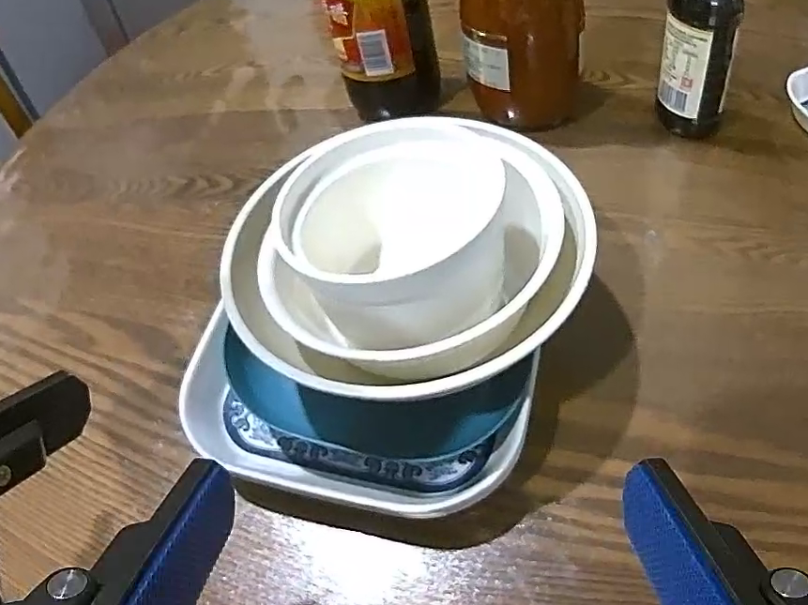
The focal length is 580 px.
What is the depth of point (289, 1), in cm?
53.9
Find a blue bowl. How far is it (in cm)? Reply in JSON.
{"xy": [417, 431], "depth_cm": 21.5}
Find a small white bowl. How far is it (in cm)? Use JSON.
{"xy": [396, 232], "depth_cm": 23.0}
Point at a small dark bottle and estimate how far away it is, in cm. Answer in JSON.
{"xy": [704, 3], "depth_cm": 25.5}
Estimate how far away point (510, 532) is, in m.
0.211
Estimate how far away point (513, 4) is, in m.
0.277
